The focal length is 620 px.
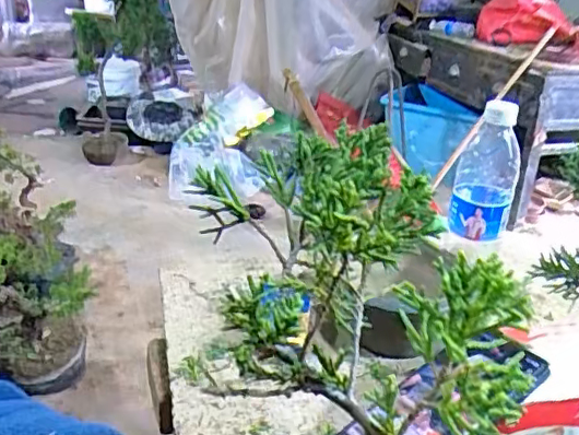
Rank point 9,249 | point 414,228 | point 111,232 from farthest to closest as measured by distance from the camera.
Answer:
point 111,232 → point 9,249 → point 414,228

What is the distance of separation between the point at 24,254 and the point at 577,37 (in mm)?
1858

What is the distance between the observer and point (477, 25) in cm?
236.6

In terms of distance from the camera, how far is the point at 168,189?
8.309ft

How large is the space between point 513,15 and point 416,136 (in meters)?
0.573

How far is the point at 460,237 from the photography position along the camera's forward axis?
665 mm

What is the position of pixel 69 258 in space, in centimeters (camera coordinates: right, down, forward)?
(-62.7, 11.7, 175.4)

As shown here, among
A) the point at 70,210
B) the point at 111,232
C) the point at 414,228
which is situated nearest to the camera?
the point at 414,228

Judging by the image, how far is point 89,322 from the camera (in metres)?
1.742

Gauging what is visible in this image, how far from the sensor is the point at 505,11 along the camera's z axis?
226.2 cm

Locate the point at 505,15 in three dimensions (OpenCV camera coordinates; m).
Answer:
(0.794, -0.742, 2.269)

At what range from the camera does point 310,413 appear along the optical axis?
20.55 inches

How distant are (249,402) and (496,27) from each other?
2115 millimetres

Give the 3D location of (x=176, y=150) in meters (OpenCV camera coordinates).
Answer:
(-0.494, -0.294, 2.693)

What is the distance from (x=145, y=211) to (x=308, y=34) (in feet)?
3.014

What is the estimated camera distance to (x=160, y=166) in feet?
8.761

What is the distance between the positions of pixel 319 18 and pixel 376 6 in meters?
0.555

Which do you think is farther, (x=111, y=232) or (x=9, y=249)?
(x=111, y=232)

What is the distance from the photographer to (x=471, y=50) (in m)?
2.260

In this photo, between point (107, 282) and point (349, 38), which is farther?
point (349, 38)

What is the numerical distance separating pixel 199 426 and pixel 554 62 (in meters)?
1.955

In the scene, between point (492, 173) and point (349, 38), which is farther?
point (349, 38)

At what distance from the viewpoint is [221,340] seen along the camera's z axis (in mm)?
590
